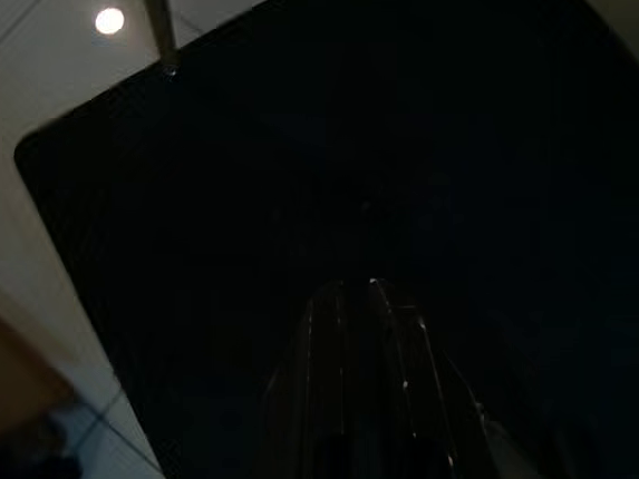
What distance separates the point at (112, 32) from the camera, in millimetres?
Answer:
Approx. 869 millimetres.
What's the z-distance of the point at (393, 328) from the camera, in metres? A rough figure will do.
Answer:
Approx. 0.08 metres.
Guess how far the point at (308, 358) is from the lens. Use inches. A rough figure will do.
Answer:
Approx. 3 inches.
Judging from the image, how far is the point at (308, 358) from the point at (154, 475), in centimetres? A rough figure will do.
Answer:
Approx. 77 centimetres.
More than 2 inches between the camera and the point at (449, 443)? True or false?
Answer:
True.
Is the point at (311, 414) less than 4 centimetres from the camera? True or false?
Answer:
False.
